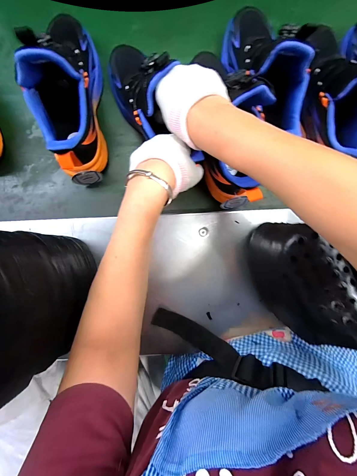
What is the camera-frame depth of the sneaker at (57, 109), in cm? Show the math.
Edge pixels: (50, 23), (99, 183)
Real size across the view: about 24.0 cm
Size in the image = sqrt((99 - 50)^2 + (183 - 23)^2) = 167 px
Focal length: about 220 px
Distance from the camera = focal length * real size / size in the image = 220 * 24.0 / 167 = 31.6 cm
